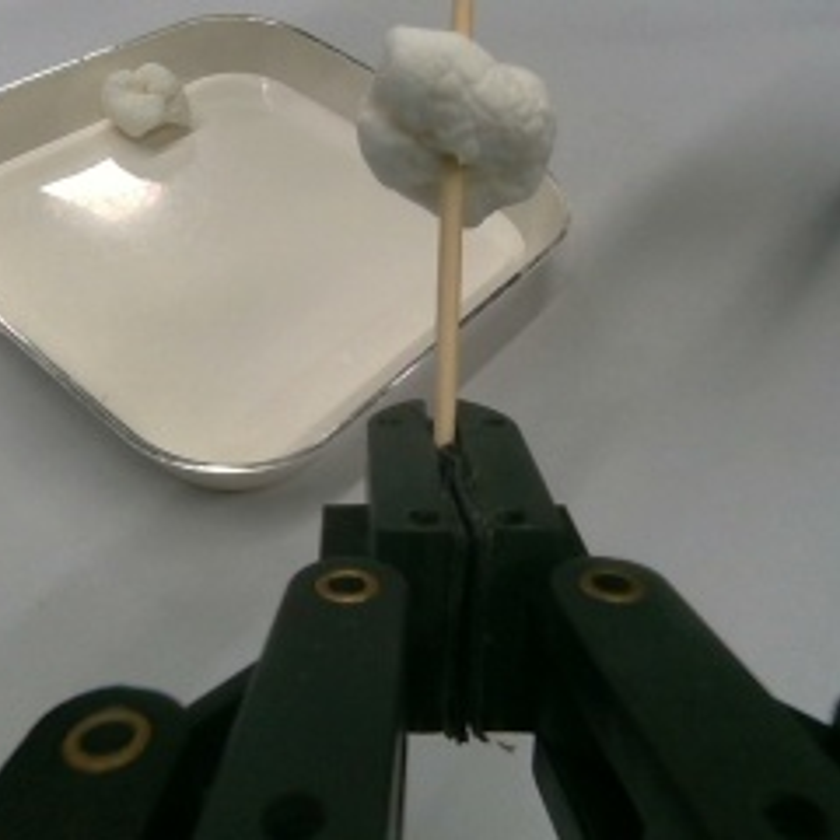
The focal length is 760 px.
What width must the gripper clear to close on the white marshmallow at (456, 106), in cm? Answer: 2.8cm.
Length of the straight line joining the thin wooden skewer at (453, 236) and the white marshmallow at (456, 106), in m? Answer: 0.020m.
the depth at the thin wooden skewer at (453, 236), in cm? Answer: 11.4cm.
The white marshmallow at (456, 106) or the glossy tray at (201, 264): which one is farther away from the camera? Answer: The glossy tray.
